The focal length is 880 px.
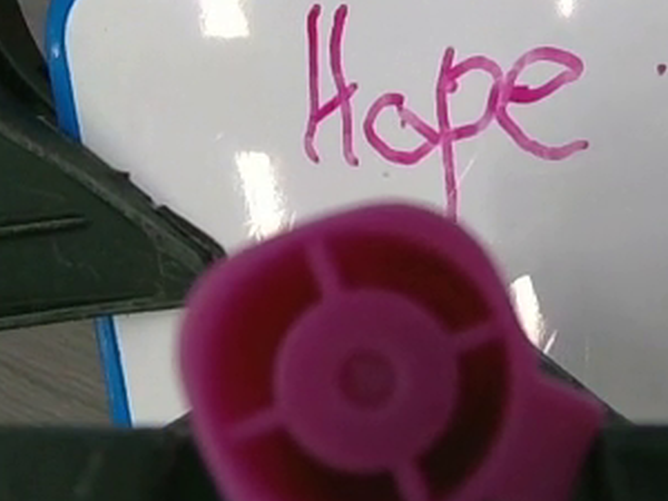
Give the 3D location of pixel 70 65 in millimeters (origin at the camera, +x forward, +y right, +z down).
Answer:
(226, -66, -47)

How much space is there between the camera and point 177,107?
214 millimetres

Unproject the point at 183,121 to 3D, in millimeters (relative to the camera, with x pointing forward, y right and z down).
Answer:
(214, -36, -32)

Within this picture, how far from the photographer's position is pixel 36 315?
22.3 centimetres

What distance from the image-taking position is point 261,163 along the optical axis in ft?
0.68

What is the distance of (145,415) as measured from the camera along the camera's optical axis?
0.783ft

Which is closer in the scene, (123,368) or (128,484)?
(128,484)

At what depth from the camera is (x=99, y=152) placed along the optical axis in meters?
0.23

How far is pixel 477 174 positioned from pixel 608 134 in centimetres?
2.9

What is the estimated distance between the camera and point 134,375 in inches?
9.35

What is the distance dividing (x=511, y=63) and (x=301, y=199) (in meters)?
0.06

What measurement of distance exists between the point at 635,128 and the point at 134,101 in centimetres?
12.2

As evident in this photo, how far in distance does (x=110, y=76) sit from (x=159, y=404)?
8.4 centimetres

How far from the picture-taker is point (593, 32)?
166 millimetres

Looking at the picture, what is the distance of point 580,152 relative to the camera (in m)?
0.17

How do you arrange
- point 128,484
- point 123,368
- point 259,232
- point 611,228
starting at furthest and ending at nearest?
point 123,368 > point 259,232 > point 611,228 > point 128,484

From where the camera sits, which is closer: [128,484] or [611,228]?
[128,484]

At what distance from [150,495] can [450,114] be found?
15.3 centimetres

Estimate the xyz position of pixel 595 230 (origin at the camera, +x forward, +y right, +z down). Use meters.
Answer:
(0.174, 0.054, -0.004)

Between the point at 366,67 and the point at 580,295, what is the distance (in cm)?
6.7

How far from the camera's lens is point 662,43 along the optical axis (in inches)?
6.31

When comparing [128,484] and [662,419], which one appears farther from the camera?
[662,419]

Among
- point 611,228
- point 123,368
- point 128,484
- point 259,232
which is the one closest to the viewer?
point 128,484
